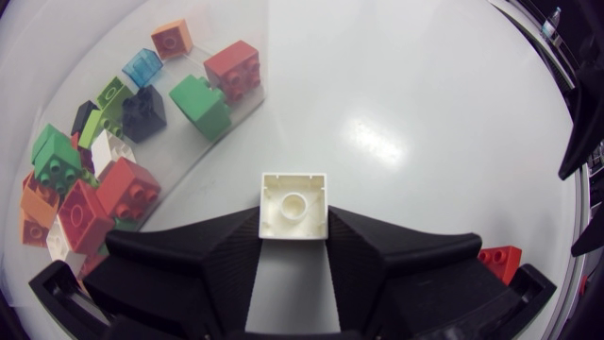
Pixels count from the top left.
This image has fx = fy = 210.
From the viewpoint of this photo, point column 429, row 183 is 120 millimetres away.
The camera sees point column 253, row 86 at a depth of 126 millimetres.
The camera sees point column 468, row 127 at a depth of 136 millimetres.
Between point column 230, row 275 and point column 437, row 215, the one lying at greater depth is point column 437, row 215.
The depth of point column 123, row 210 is 86 millimetres.
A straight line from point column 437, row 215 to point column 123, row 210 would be 187 millimetres long.
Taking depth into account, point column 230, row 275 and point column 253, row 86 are 105 millimetres apart.
